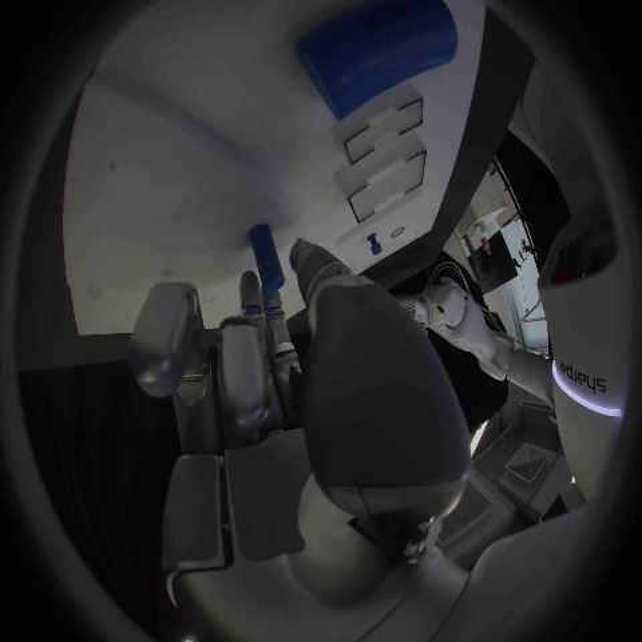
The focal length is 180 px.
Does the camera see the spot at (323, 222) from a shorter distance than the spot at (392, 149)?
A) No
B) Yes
A)
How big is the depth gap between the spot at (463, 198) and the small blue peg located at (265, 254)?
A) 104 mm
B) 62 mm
A)
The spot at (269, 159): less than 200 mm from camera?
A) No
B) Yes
B)
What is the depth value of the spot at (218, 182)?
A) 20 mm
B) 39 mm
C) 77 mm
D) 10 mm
C)
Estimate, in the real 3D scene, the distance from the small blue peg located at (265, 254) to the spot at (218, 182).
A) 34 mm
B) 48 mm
B)
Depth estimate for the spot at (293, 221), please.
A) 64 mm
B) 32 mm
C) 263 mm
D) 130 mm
D)
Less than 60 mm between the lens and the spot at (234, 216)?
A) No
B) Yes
A)
